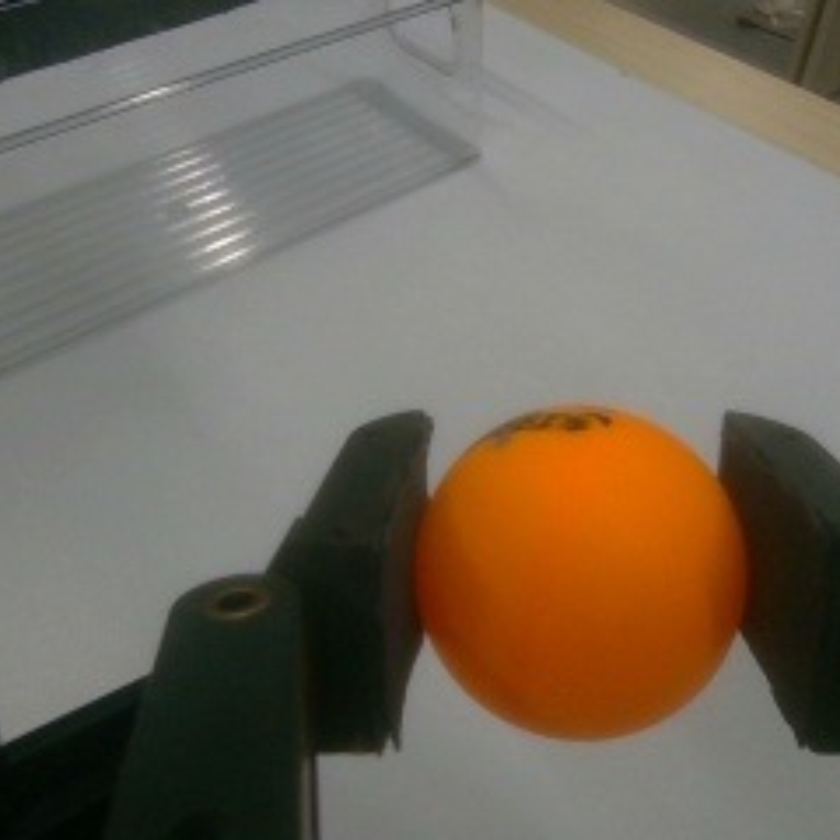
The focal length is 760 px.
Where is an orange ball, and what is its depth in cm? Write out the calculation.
Position in the image: (582, 547)
Edges: (581, 407), (581, 736)
Size in pixels = 736 − 407 = 329 px
Real size ≈ 3.4 cm
Distance = focal length × real size / size in pixels = 760 × 3.4 / 329 = 7.9 cm
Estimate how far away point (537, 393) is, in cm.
25.5
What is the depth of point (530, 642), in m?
0.073
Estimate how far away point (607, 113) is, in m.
0.370
